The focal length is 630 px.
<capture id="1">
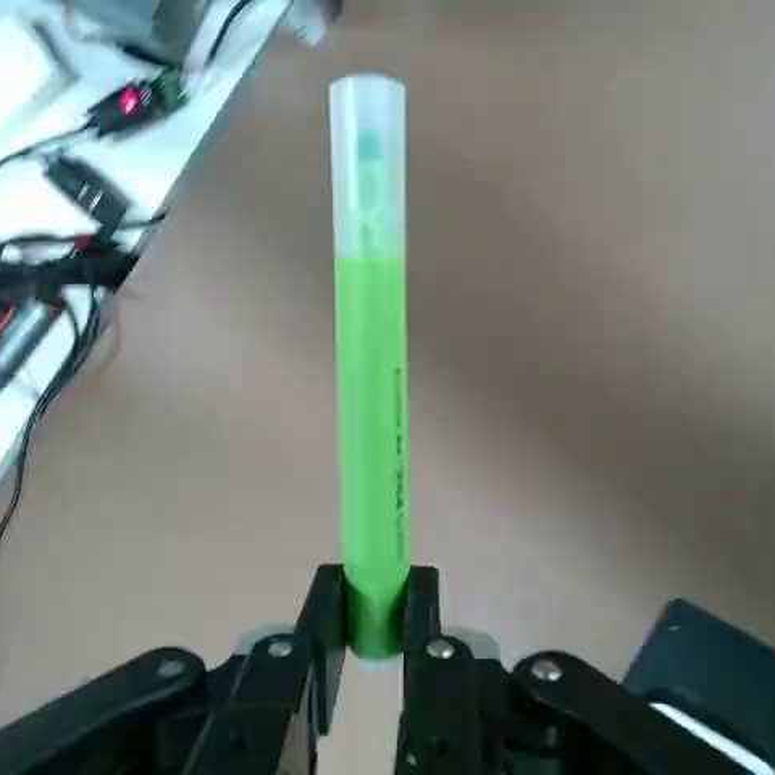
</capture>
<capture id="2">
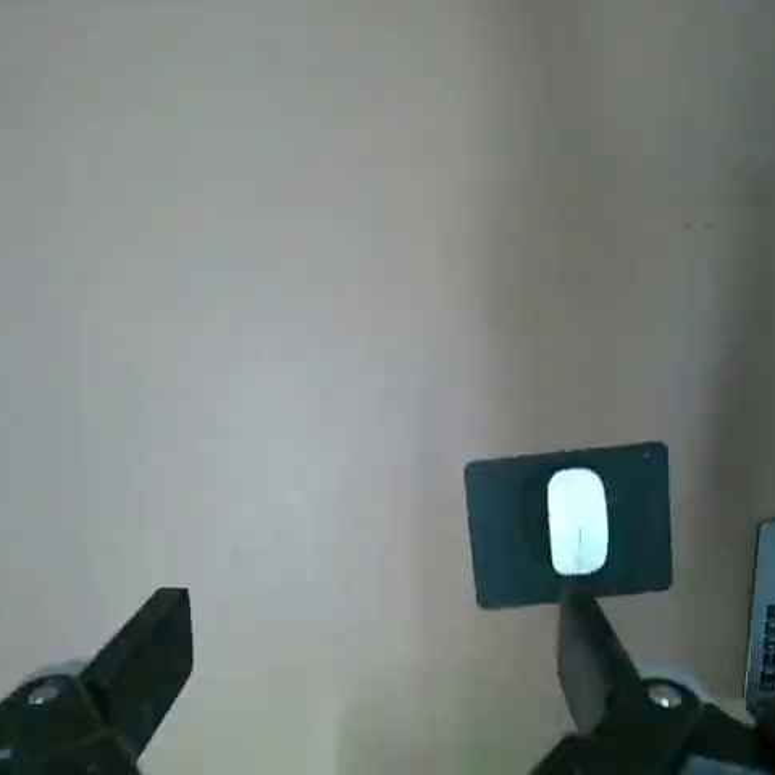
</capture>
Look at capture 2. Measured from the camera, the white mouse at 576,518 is 62.3 cm away.
